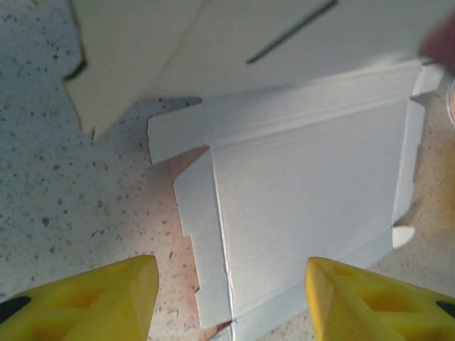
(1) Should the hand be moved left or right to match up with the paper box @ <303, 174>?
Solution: For the paper box @ <303, 174>, it's right.
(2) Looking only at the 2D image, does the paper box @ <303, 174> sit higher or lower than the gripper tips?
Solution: The paper box @ <303, 174> is higher in the 2D image.
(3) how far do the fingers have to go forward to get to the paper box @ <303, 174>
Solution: That'd be 0.134 metres.
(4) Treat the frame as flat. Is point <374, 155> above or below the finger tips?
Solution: In the frame, point <374, 155> is above the finger tips.
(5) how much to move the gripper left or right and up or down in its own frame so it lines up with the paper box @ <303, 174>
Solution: You'd move 0.059 metres to the right and 0.033 metres down.
